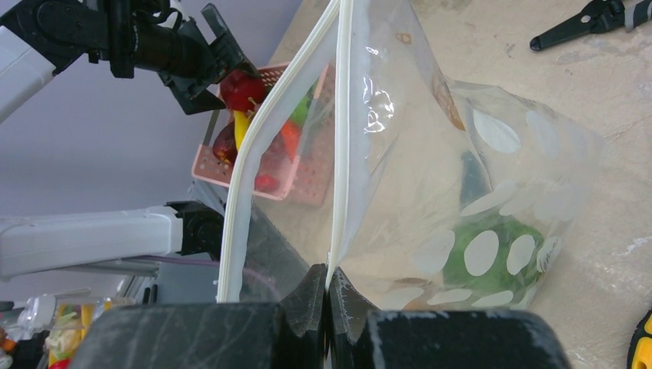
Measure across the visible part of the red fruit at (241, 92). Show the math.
Actual span ≈ 6.3 cm
Opposite edges: (235, 110), (248, 74)
Span in the image = √((248 − 235)² + (110 − 74)²) = 38 px
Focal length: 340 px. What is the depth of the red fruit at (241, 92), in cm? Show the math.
Depth = focal length × actual span ÷ span in the image = 340 × 6.3 ÷ 38 = 56.4 cm
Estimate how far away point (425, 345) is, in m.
0.031
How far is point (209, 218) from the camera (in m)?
0.481
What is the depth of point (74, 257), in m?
0.377
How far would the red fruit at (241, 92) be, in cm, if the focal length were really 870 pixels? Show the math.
Depth = focal length × actual span ÷ span in the image = 870 × 6.3 ÷ 38 = 144.2 cm
